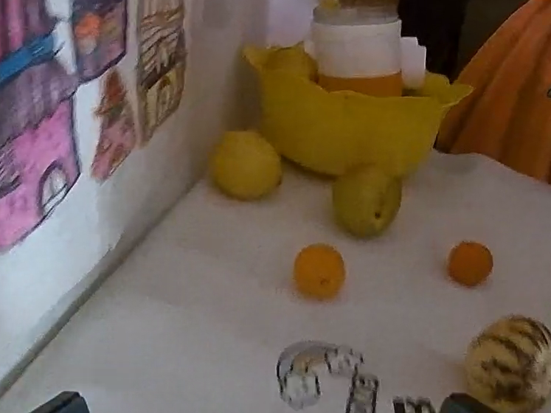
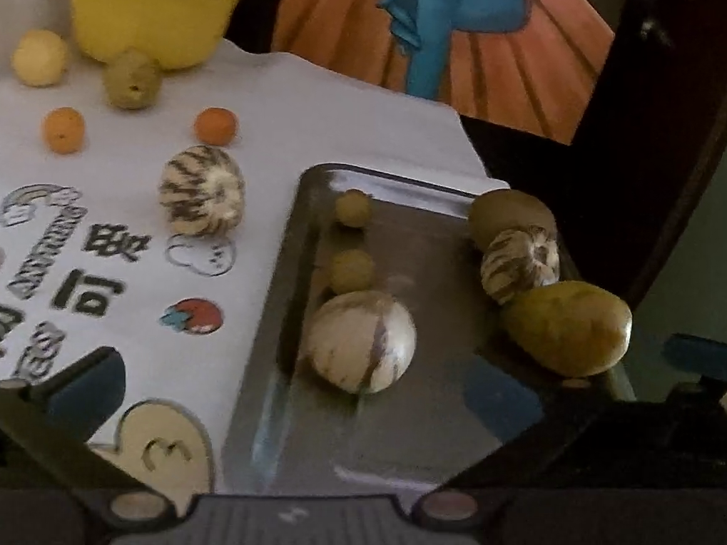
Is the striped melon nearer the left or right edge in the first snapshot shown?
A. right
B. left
A.

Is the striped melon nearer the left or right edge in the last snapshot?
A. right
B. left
B.

